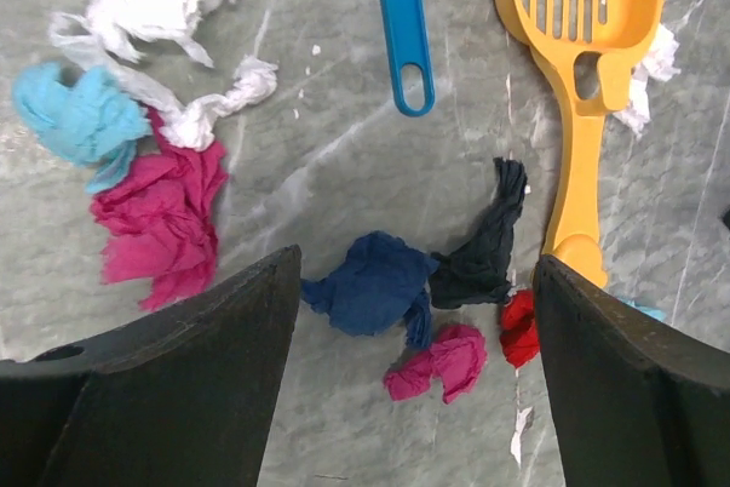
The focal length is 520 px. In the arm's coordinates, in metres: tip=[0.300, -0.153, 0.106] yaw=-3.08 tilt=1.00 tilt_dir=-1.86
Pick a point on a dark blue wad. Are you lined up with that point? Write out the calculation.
Dark blue wad: at (374, 282)
Going straight down, the gripper lands at: (323, 241)
Gap right in the image ≈ 0.018 m
Gap up in the image ≈ -0.017 m
Image right, in the arm's axes = (cos(yaw), sin(yaw)) = (cos(-3.08), sin(-3.08)) = (-0.998, -0.062)
Image up, in the arm's axes = (-sin(yaw), cos(yaw)) = (0.062, -0.998)
Move = gap right · image right + gap up · image up = 0.018 · (-0.998, -0.062) + (-0.017) · (0.062, -0.998) = (-0.019, 0.016) m
New position = tip + move = (0.300, -0.153) + (-0.019, 0.016) = (0.281, -0.137) m
Distance to move = √((-0.019)² + 0.016²) = 0.025 m
Lined up (within 0.02 m)? 0.025 ≥ 0.02, so no
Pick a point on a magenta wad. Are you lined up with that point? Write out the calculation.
Magenta wad: at (162, 215)
Going straight down, the gripper lands at: (323, 241)
Gap right in the image ≈ -0.064 m
Gap up in the image ≈ 0.012 m
Image right, in the arm's axes = (cos(yaw), sin(yaw)) = (cos(-3.08), sin(-3.08)) = (-0.998, -0.062)
Image up, in the arm's axes = (-sin(yaw), cos(yaw)) = (0.062, -0.998)
Move = gap right · image right + gap up · image up = -0.064 · (-0.998, -0.062) + 0.012 · (0.062, -0.998) = (0.065, -0.008) m
New position = tip + move = (0.300, -0.153) + (0.065, -0.008) = (0.365, -0.161) m
Distance to move = √(0.065² + (-0.008)²) = 0.065 m
Lined up (within 0.02 m)? 0.065 ≥ 0.02, so no
